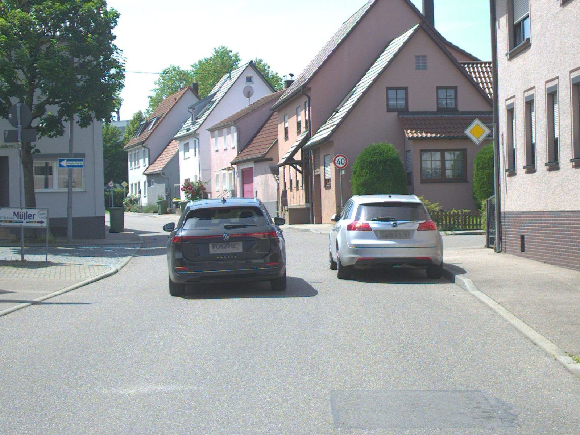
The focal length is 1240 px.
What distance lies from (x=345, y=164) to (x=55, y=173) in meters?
12.0

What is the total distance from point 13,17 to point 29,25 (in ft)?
2.91

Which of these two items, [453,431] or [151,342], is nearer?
[453,431]

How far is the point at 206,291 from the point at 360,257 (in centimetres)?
313

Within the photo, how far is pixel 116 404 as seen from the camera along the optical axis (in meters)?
9.04

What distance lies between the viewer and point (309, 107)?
2370 inches

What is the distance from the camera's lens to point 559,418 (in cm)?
832

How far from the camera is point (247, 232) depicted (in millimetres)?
17744

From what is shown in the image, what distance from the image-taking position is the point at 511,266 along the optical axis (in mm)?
21551

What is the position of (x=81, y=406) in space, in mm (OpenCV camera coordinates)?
(-1511, 1361, 9014)

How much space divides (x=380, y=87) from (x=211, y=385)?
41.4m

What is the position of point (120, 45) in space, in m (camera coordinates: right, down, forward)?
(-4.96, -4.99, 36.31)

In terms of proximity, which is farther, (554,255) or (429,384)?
(554,255)

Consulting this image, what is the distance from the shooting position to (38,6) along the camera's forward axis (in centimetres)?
3656

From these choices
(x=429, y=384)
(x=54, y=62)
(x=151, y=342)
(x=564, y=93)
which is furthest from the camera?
(x=54, y=62)

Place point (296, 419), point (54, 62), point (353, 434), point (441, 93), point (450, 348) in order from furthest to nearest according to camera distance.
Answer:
point (441, 93) > point (54, 62) > point (450, 348) > point (296, 419) > point (353, 434)

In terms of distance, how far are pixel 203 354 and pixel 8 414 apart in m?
3.05

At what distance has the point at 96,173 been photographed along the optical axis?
41.1 meters

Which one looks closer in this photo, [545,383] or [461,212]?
[545,383]

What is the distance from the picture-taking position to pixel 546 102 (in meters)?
23.2

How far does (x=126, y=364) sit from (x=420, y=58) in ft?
134

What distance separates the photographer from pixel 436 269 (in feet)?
68.4

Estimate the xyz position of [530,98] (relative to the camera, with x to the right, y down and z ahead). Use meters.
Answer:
(4.76, -2.33, 24.53)
